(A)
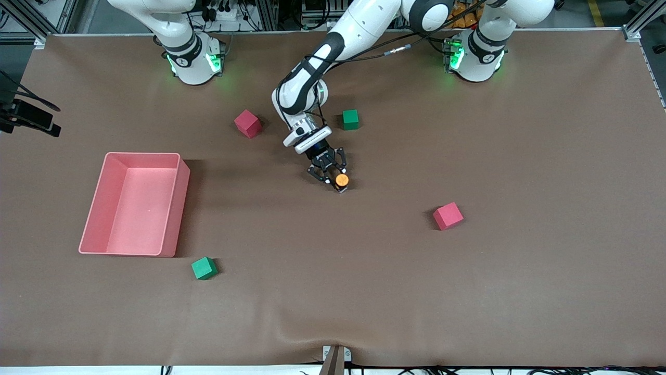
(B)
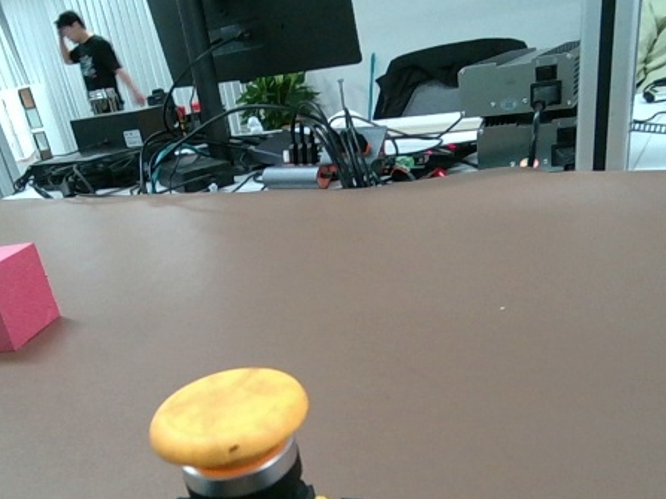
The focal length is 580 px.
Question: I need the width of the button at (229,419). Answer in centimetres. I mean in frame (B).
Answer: My estimate is 4 centimetres.

